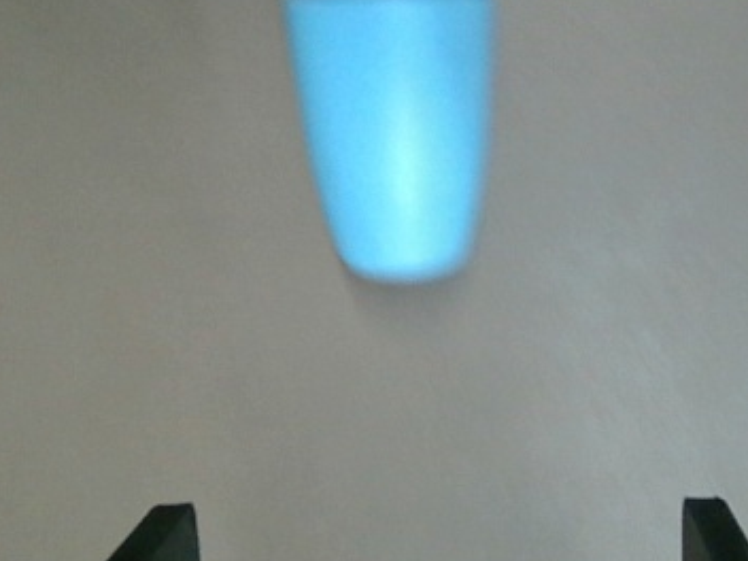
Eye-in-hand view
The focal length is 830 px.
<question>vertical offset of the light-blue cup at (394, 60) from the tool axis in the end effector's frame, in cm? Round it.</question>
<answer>Up: 10 cm.</answer>
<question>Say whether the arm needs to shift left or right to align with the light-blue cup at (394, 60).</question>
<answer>Left.</answer>
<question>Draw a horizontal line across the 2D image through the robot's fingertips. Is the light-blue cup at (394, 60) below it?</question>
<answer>No.</answer>
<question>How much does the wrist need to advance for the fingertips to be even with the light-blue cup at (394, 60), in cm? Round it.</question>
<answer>About 14 cm.</answer>
